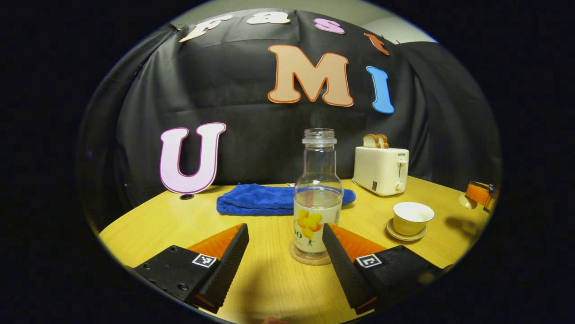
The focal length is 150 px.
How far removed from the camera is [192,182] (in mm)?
426

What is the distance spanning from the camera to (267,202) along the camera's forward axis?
31.5 centimetres

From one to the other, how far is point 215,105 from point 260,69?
26.3cm

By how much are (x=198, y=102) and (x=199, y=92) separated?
0.056 metres

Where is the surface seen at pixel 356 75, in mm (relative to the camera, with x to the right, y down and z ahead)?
(327, -490, 513)

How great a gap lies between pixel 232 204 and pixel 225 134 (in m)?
0.346

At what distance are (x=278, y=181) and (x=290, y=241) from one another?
14.83 inches

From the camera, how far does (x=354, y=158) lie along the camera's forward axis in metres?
0.580

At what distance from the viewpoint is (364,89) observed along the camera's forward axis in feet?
1.721

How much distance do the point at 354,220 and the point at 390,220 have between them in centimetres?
7.8

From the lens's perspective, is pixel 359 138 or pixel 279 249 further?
pixel 359 138

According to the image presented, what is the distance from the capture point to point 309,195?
0.464 ft

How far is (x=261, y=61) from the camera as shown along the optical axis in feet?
1.567

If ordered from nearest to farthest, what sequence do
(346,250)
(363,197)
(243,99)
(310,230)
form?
(346,250)
(310,230)
(363,197)
(243,99)

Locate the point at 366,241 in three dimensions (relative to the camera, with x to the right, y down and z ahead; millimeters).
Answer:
(65, 74, 92)

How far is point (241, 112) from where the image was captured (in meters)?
0.513

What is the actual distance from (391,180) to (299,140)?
37.2 cm

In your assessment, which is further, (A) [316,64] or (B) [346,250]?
(A) [316,64]

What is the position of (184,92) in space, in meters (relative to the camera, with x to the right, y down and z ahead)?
(-0.477, -0.372, 0.447)

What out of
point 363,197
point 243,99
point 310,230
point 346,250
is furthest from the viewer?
point 243,99

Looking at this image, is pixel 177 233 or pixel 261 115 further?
pixel 261 115

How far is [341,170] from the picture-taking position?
0.585 m

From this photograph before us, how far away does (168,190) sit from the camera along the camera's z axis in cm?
40.7
